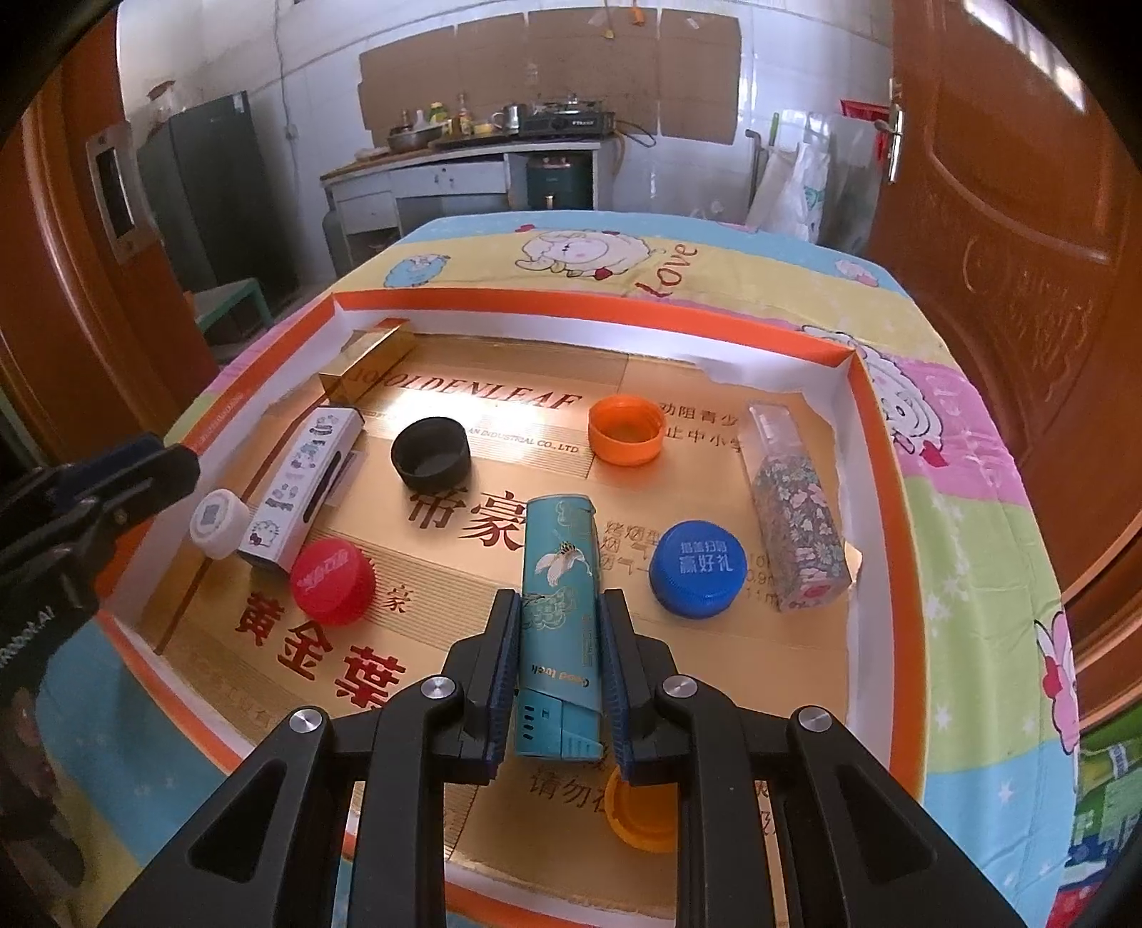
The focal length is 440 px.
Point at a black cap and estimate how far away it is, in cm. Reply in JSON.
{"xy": [430, 452], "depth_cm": 16.7}
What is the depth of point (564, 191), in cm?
139.0
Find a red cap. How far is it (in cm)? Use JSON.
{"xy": [330, 578], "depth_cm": 12.8}
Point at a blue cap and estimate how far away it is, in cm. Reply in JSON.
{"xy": [699, 565], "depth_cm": 12.4}
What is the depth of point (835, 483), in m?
0.153
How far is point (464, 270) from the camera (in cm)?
31.4
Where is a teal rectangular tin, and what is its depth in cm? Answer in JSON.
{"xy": [561, 700], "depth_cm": 10.3}
